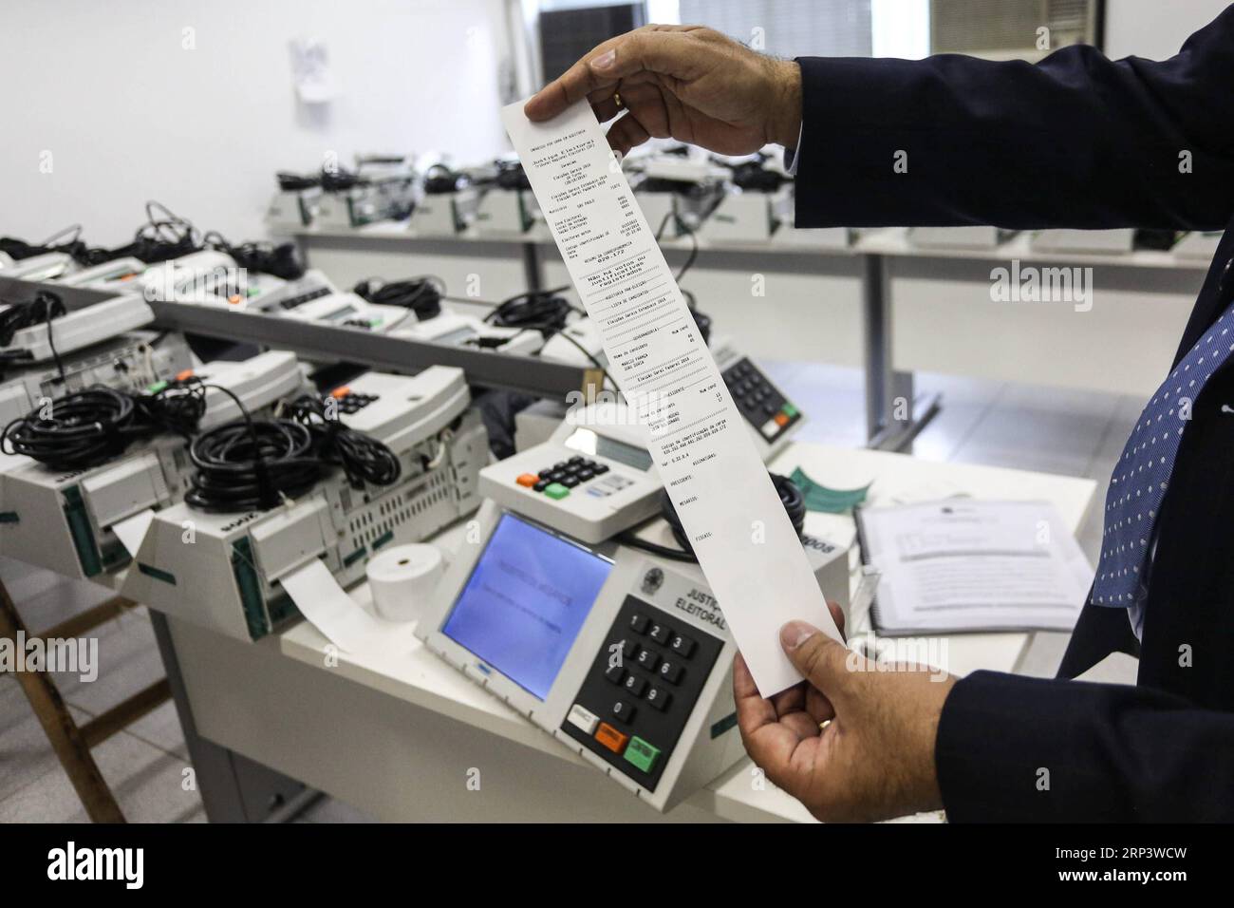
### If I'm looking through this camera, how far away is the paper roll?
roughly 5.6 ft

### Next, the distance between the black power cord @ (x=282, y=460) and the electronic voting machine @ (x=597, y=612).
roughly 1.4 ft

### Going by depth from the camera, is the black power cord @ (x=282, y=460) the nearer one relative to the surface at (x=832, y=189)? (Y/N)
N

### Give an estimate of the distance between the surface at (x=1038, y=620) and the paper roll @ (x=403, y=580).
roughly 2.3 ft

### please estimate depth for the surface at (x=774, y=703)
roughly 4.1 ft

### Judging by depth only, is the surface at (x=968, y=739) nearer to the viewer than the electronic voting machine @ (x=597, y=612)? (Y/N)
Y

